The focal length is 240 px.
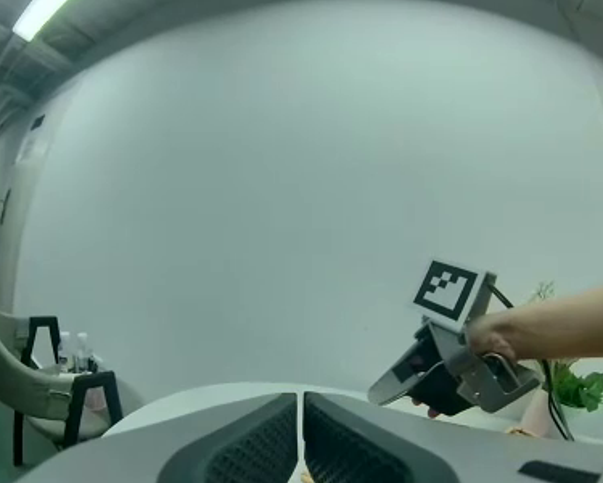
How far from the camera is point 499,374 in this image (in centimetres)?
17.0

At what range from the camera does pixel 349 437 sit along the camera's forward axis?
66mm

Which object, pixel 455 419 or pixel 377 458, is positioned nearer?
pixel 377 458

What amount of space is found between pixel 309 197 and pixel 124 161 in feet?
2.921

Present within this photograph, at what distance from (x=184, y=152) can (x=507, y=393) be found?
1047mm

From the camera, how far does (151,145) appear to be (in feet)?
3.003

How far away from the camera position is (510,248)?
1.723 feet

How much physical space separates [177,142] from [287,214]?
56.9 centimetres

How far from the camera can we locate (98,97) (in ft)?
3.955

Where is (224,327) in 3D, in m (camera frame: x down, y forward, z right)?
(0.250, 0.666, -0.228)

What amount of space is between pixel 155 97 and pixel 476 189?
1342mm

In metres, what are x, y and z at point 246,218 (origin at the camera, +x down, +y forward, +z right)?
(-0.071, 0.718, -0.162)

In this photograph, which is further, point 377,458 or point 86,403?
point 86,403

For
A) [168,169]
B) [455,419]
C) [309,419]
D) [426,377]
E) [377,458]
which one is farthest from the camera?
[168,169]

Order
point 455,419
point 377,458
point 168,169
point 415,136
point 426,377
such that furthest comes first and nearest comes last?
point 168,169
point 415,136
point 455,419
point 426,377
point 377,458

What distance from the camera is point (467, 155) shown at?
1.968 ft

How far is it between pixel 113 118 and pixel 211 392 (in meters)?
1.455

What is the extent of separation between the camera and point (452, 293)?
20.8cm

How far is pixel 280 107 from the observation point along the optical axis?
2.560 ft

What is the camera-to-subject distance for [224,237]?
28.58 inches

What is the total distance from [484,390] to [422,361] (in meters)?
0.068

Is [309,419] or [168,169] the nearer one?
[309,419]

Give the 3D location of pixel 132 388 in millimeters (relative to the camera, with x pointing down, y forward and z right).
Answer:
(545, 714, -654)
